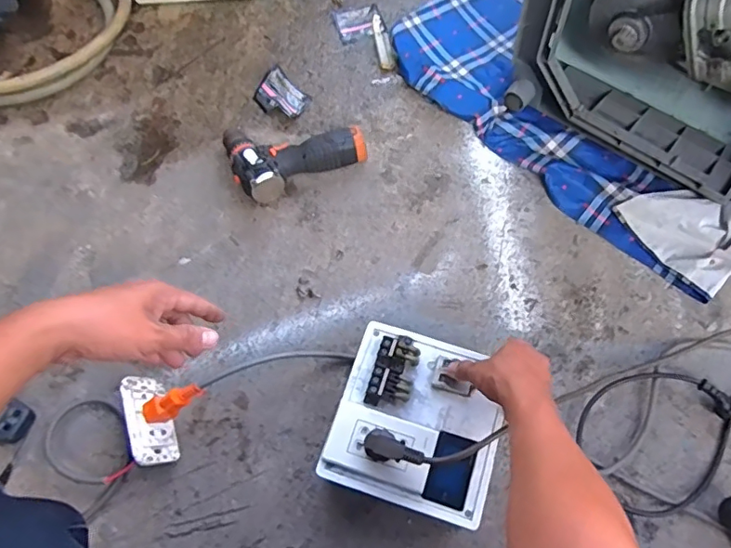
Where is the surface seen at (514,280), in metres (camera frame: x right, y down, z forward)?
(0.217, 0.010, 0.748)

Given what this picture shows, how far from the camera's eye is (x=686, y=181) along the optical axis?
0.73m

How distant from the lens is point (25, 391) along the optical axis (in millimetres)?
750

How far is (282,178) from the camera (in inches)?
31.35

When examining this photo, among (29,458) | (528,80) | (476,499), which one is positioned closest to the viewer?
(476,499)

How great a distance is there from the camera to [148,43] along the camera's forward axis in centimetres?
101.0

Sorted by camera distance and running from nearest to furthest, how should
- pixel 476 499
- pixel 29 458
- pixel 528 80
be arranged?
pixel 476 499, pixel 29 458, pixel 528 80

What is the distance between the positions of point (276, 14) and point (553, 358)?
0.81 meters

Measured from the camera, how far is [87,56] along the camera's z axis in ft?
3.21

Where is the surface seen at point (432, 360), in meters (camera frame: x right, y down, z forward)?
(0.083, 0.105, 0.636)

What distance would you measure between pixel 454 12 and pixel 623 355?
672mm

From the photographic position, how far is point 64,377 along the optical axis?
750mm

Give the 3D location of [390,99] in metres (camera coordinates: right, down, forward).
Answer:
(0.046, -0.302, 0.902)

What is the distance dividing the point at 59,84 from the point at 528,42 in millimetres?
810

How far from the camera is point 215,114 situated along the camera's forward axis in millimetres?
930

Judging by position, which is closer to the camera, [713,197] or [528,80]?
[713,197]

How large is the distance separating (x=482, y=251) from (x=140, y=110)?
0.63 metres

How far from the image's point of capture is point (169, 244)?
0.81 metres

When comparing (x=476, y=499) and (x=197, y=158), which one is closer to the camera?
(x=476, y=499)

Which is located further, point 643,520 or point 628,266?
point 628,266

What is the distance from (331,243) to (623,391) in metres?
0.46

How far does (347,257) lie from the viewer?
2.563 ft

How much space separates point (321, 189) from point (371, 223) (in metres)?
0.10
